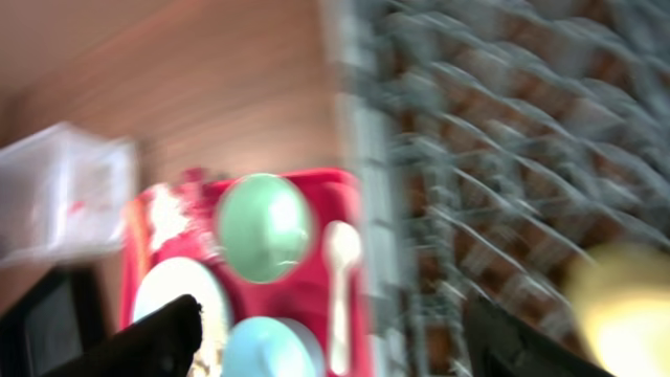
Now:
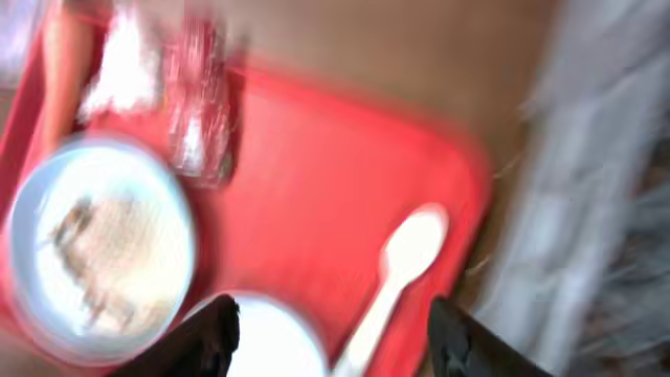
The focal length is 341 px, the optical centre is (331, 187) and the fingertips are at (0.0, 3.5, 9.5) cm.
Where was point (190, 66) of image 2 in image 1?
[193, 198]
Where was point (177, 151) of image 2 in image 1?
[201, 248]
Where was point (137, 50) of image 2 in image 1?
[174, 206]
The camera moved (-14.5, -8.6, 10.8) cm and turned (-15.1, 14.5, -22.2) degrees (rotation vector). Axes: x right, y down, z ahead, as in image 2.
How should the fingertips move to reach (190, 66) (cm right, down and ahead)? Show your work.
Same point in image 1: (193, 198)
Lens distortion: small
With the camera's turn undone = (193, 198) rotated by (15.1, -14.5, 22.2) degrees = (96, 19)
Parallax in x = 96 - 190 = -94 px
Pixels from centre = 96 - 331 = -235 px
Depth = (focal length * move right - pixels from centre * move ahead) / parallax = (341 * (-14.5) - (-235) * 10.8) / (-94) = (-4944.5 - (-2538)) / (-94) = -2406.5 / (-94) = 25.6 cm
Right of the camera: about -10.7 cm
Down from the camera: about -9.1 cm
From the fingertips = (right, down, depth) - fingertips = (-10.7, -9.1, 25.6) - (0.0, 3.5, 9.5) = (-10.7, -12.6, 16.1) cm
Between the fingers? no
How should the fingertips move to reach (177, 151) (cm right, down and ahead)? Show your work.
Same point in image 1: (201, 248)
Lens distortion: small
With the camera's turn undone = (201, 248) rotated by (15.1, -14.5, 22.2) degrees = (91, 81)
Parallax in x = 91 - 177 = -86 px
Pixels from centre = 91 - 331 = -240 px
Depth = (focal length * move right - pixels from centre * move ahead) / parallax = (341 * (-14.5) - (-240) * 10.8) / (-86) = (-4944.5 - (-2592)) / (-86) = -2352.5 / (-86) = 27.4 cm
Right of the camera: about -12.5 cm
Down from the camera: about -2.9 cm
From the fingertips = (right, down, depth) - fingertips = (-12.5, -2.9, 27.4) - (0.0, 3.5, 9.5) = (-12.5, -6.4, 17.9) cm
Between the fingers? no
